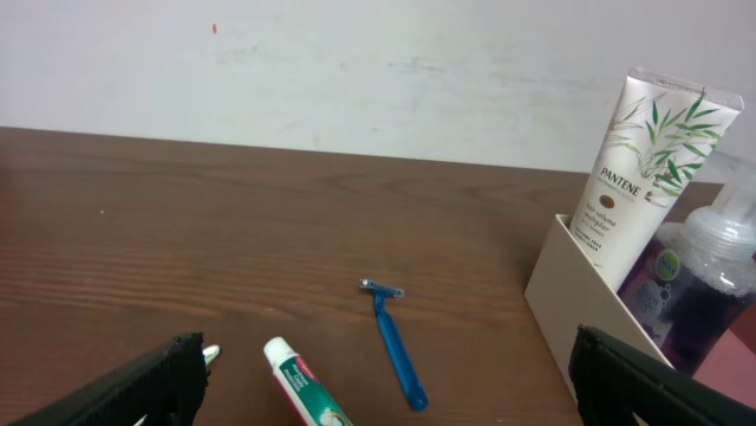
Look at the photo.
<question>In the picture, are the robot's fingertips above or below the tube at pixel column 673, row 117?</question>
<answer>The robot's fingertips appear below the tube at pixel column 673, row 117 in the picture.</answer>
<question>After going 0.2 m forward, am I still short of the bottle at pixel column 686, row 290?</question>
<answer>No</answer>
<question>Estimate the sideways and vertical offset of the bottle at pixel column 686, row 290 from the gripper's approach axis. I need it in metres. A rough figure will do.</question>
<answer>To line the gripper up with the bottle at pixel column 686, row 290 in its own frame, it should move 0.21 m to the right and 0.09 m down.</answer>
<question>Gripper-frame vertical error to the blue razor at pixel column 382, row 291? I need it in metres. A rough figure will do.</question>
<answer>In the gripper frame, the vertical correction needed to align with the blue razor at pixel column 382, row 291 is 0.15 m down.</answer>
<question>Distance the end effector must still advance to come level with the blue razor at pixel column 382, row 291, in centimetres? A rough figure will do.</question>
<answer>Something like 21 cm.</answer>
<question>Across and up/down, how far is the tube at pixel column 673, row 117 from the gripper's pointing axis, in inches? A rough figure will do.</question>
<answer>Aligning the claw with the tube at pixel column 673, row 117 in the gripper frame takes 7 in to the right and 1 in up.</answer>
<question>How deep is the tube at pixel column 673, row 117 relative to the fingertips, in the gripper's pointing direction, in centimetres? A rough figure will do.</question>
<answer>16 cm forward.</answer>
